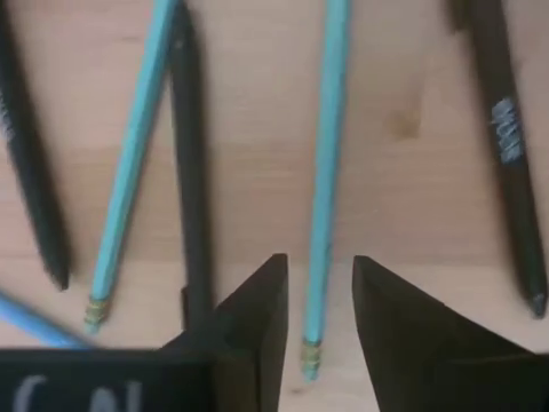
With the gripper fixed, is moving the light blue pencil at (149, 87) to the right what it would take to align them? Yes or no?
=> Yes.
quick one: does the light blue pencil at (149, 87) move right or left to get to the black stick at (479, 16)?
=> Right.
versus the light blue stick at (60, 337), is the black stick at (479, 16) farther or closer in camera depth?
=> Closer.
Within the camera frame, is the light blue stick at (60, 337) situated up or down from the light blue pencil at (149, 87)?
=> Down.
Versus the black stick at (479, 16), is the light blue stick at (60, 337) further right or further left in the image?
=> Left.
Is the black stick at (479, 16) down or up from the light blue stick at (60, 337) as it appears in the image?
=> Up.
